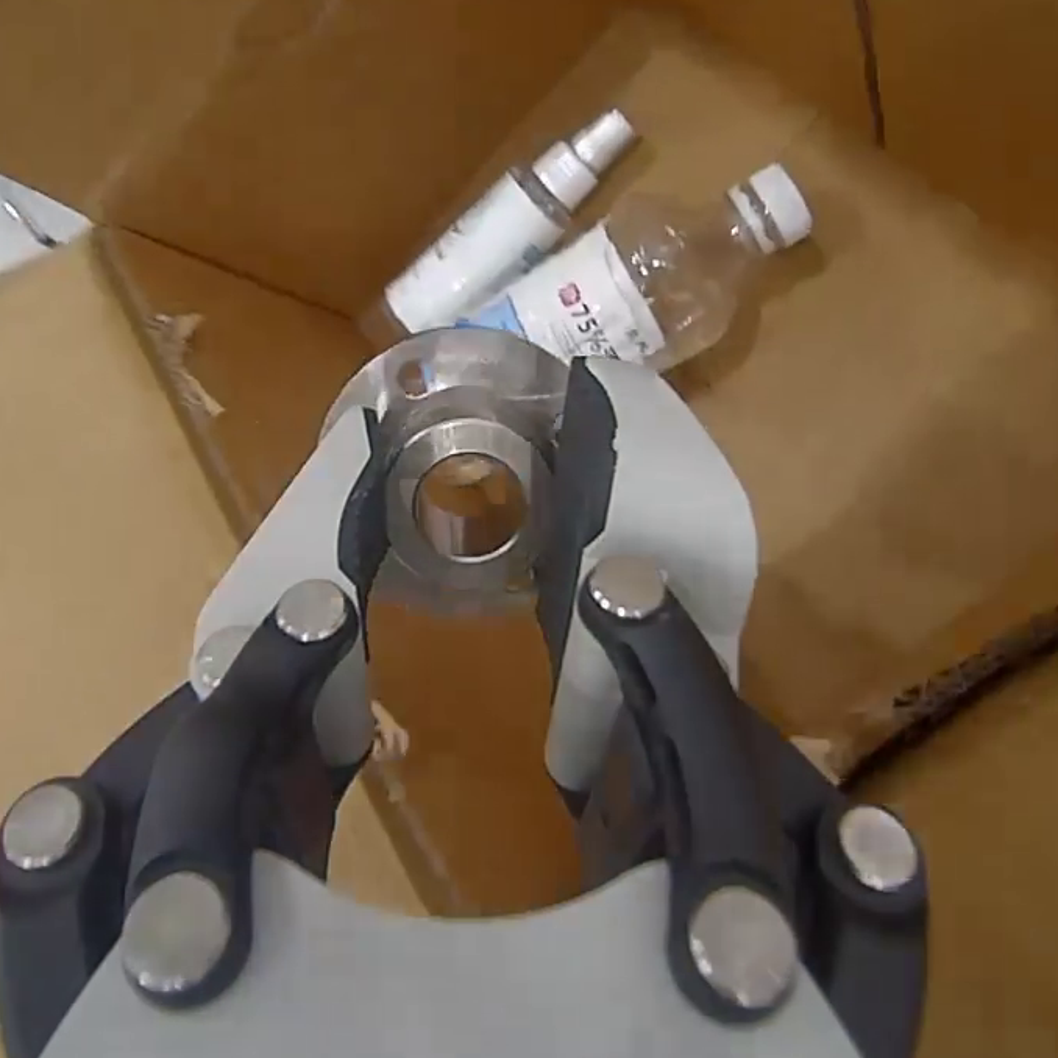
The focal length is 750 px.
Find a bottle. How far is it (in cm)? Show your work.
Pixel: (648, 284)
Edge pixels: (604, 223), (700, 350)
Apparent span = √((700 - 604)² + (350 - 223)²) = 159 px
Physical span ≈ 6.1 cm
Depth = focal length · physical span / apparent span = 750 · 6.1 / 159 = 28.8 cm
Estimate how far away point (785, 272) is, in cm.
29.7
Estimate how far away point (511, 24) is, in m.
0.322
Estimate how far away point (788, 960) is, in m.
0.054
